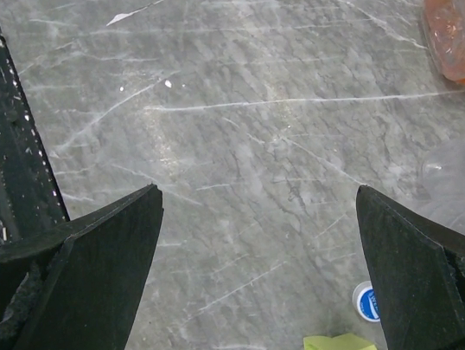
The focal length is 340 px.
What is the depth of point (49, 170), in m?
0.319
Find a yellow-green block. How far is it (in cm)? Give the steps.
Position in the image: (345, 348)
Opposite edges: (304, 347), (375, 347)
Size in pixels = 375 - 304 = 71 px
Physical size: about 5.9 cm
Depth = focal length * physical size / size in pixels = 340 * 5.9 / 71 = 28.3 cm
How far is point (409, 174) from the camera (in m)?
0.310
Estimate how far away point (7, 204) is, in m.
0.314
